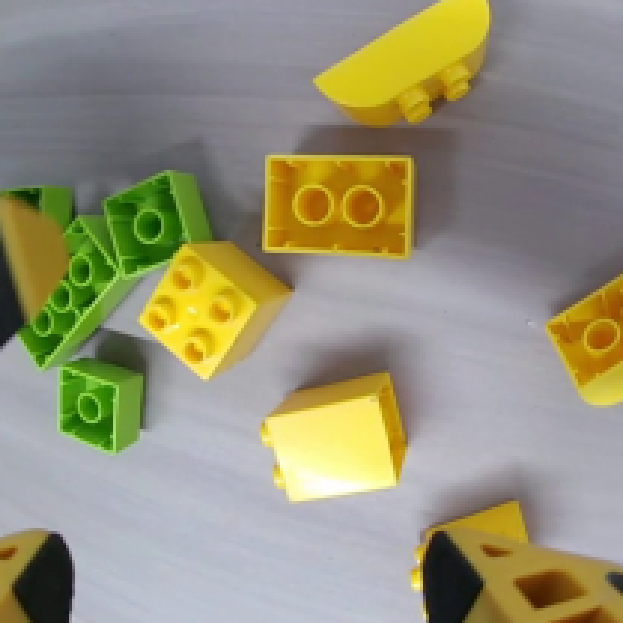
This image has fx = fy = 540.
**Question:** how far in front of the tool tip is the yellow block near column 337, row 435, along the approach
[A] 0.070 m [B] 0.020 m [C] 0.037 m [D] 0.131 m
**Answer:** [A]

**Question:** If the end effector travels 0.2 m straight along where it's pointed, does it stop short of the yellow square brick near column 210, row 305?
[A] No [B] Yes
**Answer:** [A]

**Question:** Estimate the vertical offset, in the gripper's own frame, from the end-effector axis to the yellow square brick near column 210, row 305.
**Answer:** 0.006 m up

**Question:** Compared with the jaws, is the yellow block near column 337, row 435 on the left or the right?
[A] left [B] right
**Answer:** [B]

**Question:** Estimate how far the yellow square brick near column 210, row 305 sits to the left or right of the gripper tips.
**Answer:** 0.017 m to the left

